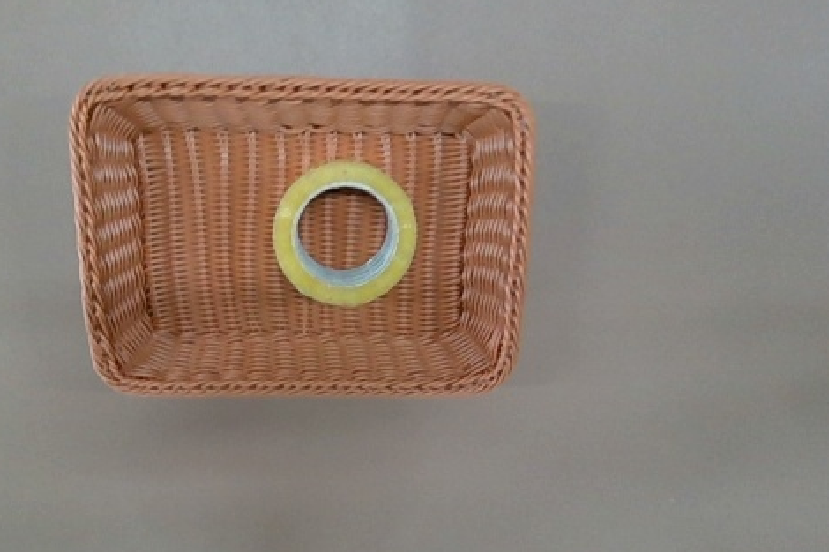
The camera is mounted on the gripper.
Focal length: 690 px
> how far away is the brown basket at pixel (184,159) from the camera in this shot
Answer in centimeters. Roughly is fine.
The camera is 55cm from the brown basket at pixel (184,159).
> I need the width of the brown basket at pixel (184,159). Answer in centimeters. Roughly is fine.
Somewhere near 24cm.
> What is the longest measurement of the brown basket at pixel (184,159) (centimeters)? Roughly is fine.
About 34cm.
